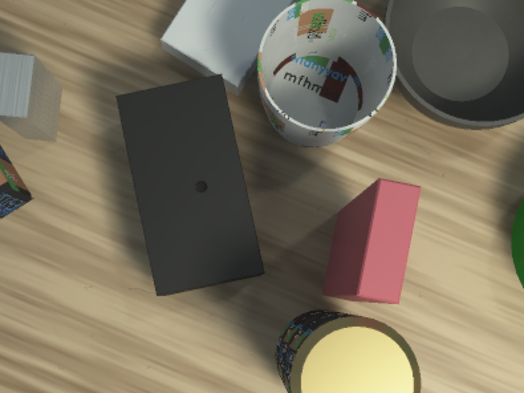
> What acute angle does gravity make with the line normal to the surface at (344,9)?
about 88°
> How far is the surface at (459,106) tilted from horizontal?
about 36°
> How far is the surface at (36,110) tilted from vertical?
about 0°
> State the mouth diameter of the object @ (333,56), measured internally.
about 7 cm
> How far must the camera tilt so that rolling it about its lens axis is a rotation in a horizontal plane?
about 8°
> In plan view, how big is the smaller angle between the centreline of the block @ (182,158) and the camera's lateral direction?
about 78°
